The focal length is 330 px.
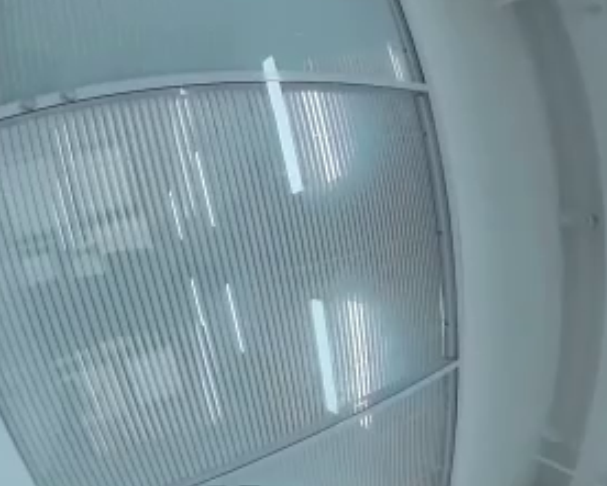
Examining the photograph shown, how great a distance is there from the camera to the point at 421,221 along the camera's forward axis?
123.5 centimetres

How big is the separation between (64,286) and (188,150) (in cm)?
44.1

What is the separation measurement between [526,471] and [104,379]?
2766mm

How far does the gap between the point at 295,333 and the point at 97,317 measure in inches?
21.25

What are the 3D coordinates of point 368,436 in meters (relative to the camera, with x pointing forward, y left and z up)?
(1.066, -0.259, -0.676)

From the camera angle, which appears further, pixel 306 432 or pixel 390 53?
pixel 390 53

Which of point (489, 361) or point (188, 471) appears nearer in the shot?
point (188, 471)

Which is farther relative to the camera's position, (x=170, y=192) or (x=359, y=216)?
(x=359, y=216)

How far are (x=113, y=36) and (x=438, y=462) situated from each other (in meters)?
1.971

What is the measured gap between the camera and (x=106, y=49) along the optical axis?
698mm

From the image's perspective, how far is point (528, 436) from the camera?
5.917ft

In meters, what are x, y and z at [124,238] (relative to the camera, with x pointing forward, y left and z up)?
(0.703, 0.407, 0.025)

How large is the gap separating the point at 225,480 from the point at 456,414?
3.528ft

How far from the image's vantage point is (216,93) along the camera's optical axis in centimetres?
84.6

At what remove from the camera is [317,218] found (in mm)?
990

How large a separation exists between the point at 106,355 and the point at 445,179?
127.4 centimetres

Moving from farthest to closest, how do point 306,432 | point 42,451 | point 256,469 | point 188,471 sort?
1. point 306,432
2. point 256,469
3. point 188,471
4. point 42,451

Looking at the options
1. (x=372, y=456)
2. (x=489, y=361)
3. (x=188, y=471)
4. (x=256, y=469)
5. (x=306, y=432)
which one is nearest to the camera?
(x=188, y=471)

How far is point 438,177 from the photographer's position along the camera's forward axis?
1.275 m

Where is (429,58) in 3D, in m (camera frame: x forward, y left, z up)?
(1.293, -0.504, 0.733)

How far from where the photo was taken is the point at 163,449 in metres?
0.700

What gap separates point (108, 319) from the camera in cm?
66.7

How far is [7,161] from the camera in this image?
0.574 metres
